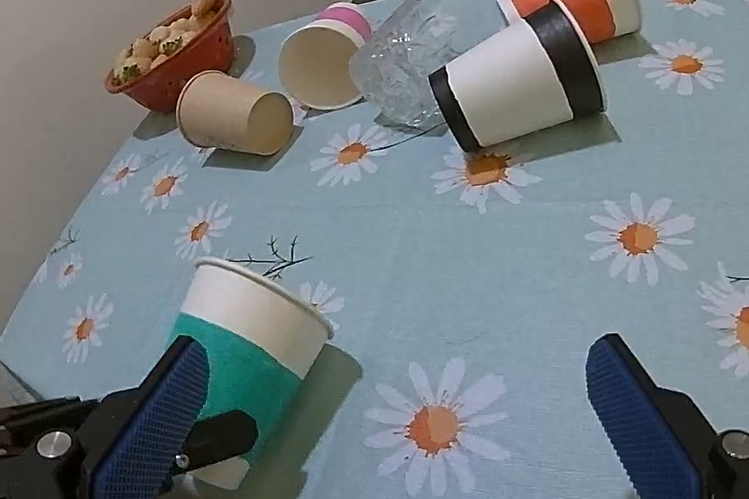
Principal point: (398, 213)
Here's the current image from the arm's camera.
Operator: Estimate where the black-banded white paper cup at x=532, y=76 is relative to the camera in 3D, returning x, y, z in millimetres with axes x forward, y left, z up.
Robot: (261, -76, 72)
